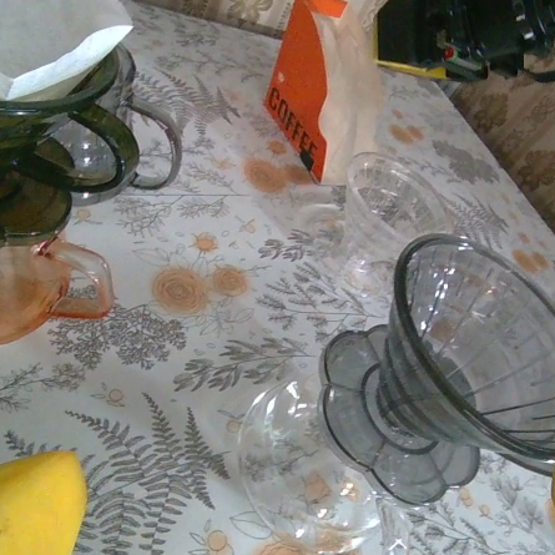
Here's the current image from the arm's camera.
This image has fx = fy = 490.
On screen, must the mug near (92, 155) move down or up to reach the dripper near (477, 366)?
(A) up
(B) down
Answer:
B
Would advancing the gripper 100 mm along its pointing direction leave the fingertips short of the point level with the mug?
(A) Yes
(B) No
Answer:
A
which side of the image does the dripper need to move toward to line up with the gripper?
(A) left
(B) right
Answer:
A
